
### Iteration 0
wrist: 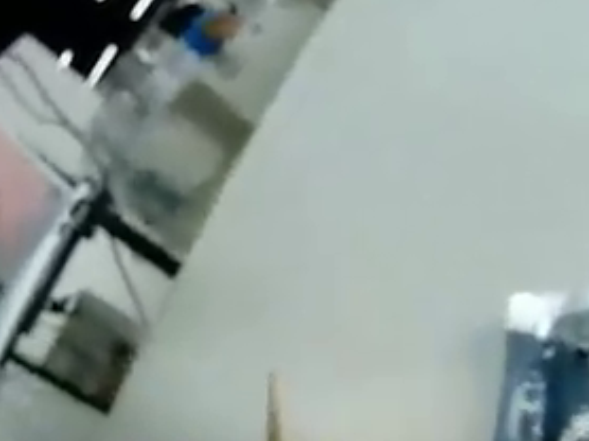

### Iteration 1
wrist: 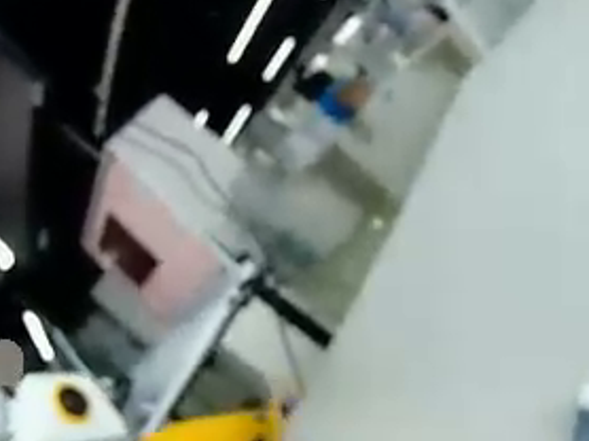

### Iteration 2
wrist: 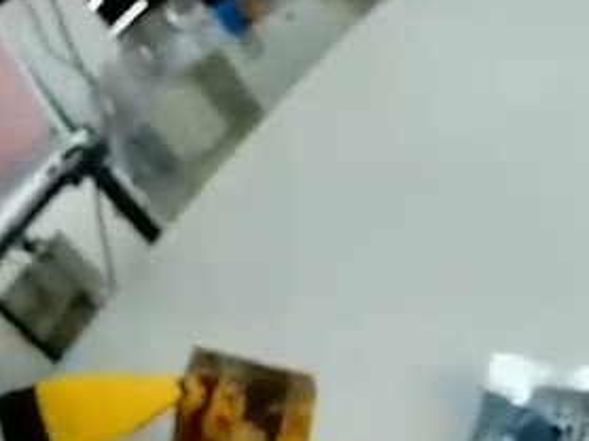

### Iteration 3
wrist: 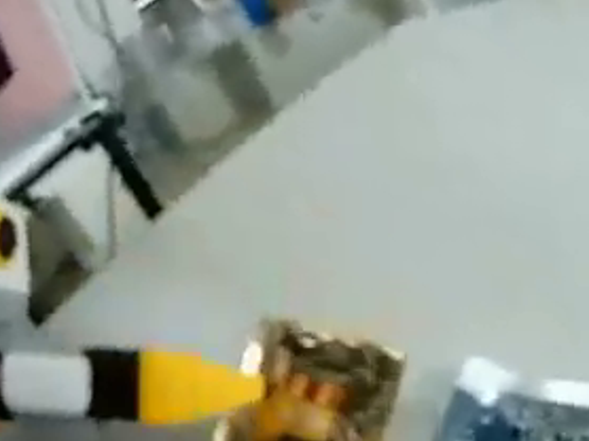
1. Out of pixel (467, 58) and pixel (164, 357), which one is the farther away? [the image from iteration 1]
It would be pixel (467, 58).
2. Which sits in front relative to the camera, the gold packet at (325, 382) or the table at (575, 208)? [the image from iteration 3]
The gold packet.
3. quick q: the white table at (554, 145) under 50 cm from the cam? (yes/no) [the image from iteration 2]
Yes.
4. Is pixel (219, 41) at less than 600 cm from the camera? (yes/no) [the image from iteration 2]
Yes.
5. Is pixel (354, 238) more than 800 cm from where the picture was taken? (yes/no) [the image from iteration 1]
No.
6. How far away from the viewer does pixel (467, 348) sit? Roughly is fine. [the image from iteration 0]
Pixel (467, 348) sits about 16 cm away.
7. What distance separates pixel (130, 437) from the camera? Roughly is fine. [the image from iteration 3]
20 cm.
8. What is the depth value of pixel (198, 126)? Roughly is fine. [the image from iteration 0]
Its depth is about 328 cm.
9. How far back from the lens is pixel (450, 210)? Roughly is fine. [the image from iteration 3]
The depth is 26 cm.
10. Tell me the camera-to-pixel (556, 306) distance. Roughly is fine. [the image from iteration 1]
25 cm or so.
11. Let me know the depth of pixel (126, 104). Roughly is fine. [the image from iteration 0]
Its depth is about 327 cm.
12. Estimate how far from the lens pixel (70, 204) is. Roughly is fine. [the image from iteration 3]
Roughly 163 cm.
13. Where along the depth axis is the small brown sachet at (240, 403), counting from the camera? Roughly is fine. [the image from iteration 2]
12 cm.
